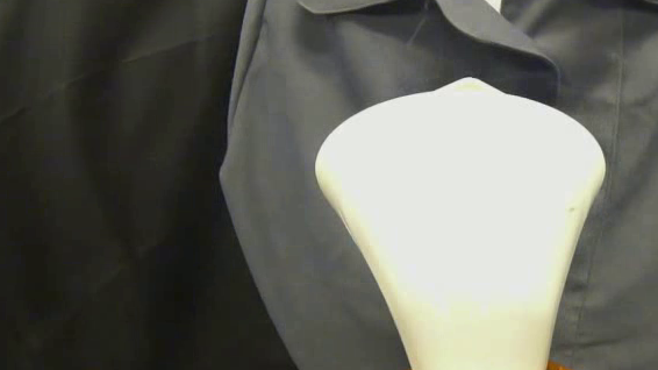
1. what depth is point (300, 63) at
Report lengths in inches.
9.0 inches
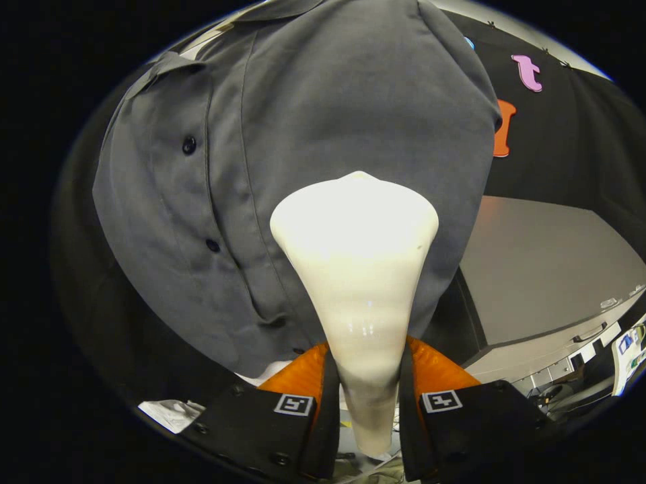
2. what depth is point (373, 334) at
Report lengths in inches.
4.0 inches
